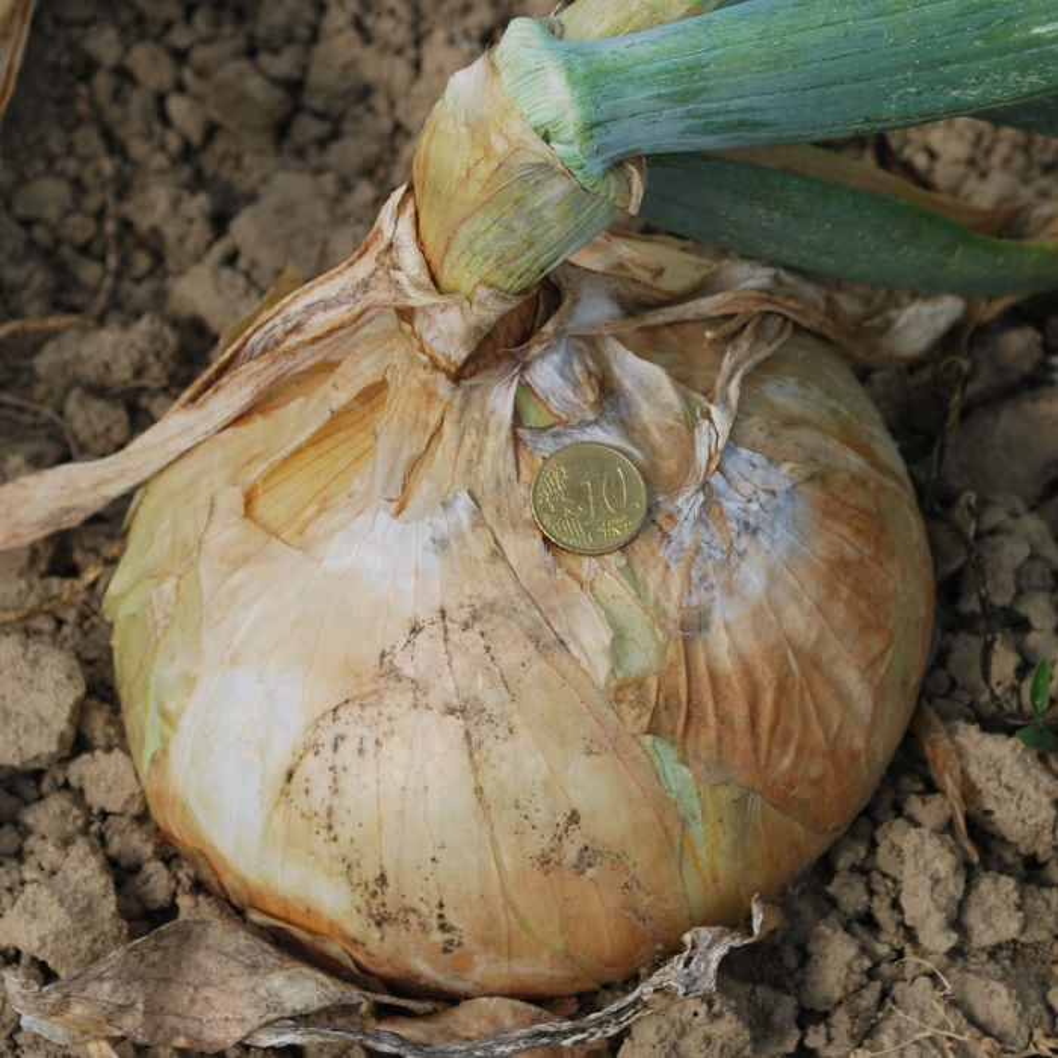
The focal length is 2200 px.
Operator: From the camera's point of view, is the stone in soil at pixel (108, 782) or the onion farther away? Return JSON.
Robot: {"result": "stone in soil"}
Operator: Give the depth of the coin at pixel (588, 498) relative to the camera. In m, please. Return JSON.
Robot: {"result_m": 0.367}
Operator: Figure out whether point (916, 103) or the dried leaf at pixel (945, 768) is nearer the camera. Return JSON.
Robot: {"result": "point (916, 103)"}
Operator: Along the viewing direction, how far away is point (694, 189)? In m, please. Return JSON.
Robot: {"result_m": 0.386}
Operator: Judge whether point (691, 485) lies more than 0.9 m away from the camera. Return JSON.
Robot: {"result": false}
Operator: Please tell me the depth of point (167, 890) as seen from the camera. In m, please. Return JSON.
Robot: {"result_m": 0.416}
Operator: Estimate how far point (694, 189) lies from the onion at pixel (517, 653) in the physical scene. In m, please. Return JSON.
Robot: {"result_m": 0.089}
